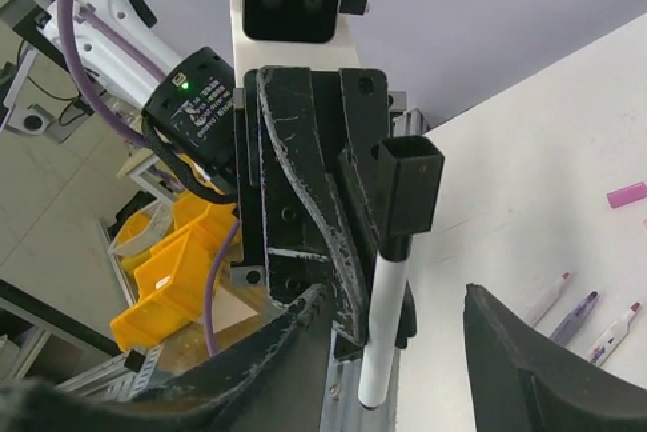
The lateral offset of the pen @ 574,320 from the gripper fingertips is 0.13 m right.
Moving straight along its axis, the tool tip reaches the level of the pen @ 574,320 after 0.11 m.
